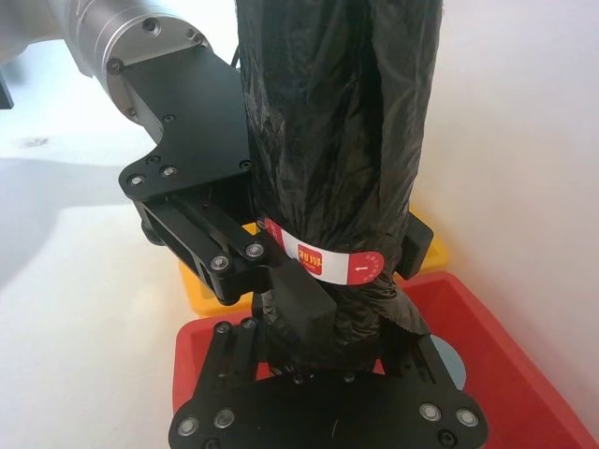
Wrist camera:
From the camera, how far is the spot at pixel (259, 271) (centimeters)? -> Approximately 11.2 centimeters.
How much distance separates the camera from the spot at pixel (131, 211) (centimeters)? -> I'd estimate 44.6 centimeters.
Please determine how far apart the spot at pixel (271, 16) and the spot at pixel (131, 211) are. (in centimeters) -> roughly 42.5 centimeters
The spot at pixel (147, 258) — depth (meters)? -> Approximately 0.391 meters.
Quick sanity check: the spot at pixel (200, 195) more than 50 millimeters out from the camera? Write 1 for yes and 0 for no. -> 1
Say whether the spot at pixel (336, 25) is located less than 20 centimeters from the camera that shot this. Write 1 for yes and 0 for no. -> 1
